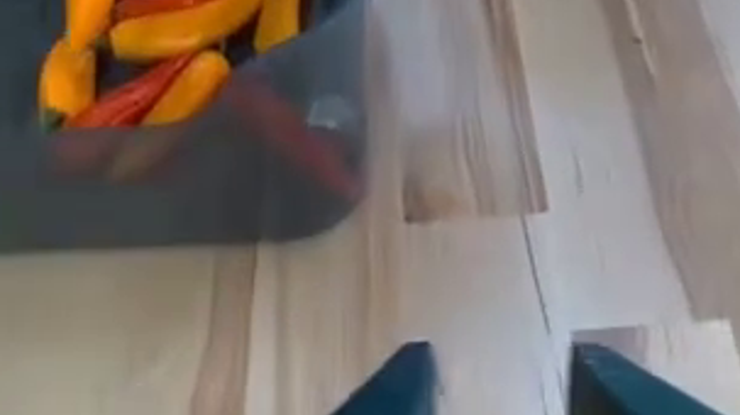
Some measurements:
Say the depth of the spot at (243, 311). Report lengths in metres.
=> 0.227
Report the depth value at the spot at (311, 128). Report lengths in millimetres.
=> 201
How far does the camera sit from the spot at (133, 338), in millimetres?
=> 225
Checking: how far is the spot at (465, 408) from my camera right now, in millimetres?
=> 202
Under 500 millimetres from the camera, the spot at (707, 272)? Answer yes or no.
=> Yes
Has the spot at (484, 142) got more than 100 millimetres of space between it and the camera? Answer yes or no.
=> Yes
